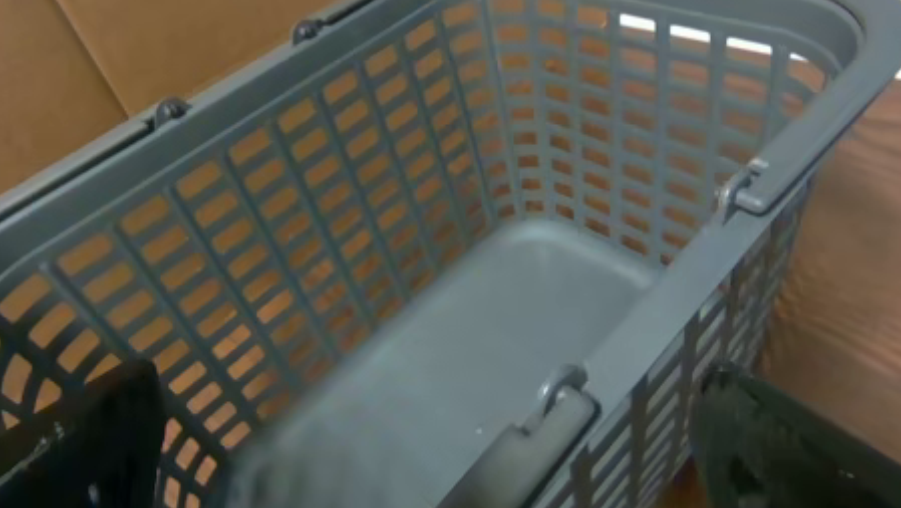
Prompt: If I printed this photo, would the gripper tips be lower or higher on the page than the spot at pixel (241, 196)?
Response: lower

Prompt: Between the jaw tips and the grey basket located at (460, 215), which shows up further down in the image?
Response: the jaw tips

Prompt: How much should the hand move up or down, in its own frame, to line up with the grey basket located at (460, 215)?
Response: down 7.9 inches

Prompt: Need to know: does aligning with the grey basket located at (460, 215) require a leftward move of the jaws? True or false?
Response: false

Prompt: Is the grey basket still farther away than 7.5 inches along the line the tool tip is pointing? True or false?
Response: true

